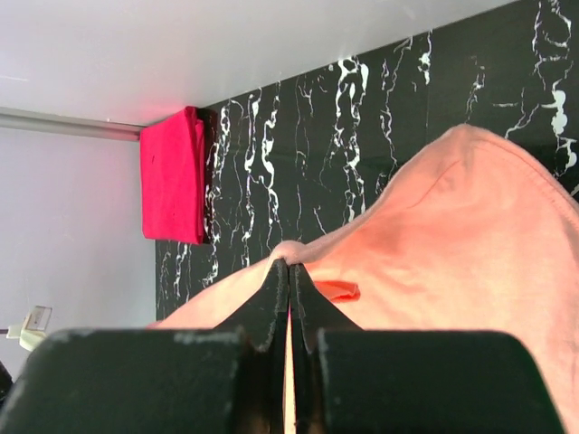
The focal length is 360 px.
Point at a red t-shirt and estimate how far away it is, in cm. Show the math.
Location: (172, 176)
Edge pixels: (171, 116), (175, 241)
Apparent size = sqrt((175 - 171)^2 + (241 - 116)^2) = 125 px
Actual size ≈ 21.9 cm
Depth = focal length * actual size / apparent size = 360 * 21.9 / 125 = 63.1 cm
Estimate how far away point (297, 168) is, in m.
0.423
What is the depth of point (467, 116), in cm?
27.8
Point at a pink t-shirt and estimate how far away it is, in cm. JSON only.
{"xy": [453, 245], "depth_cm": 27.0}
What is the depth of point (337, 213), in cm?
37.8
